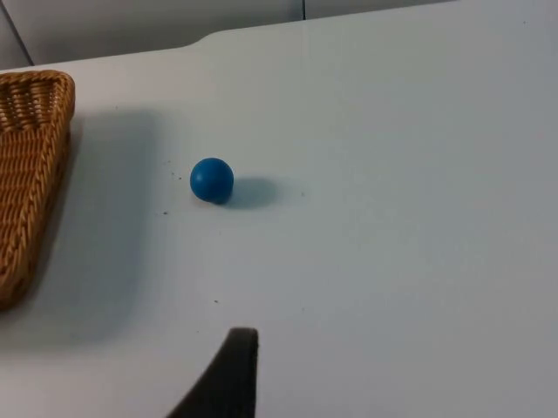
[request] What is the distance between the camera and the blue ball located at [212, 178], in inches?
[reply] 18.8 inches
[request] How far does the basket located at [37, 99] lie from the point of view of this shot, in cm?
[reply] 58.2 centimeters
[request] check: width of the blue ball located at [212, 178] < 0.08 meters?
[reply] Yes
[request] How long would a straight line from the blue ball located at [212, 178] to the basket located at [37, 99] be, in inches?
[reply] 9.7 inches
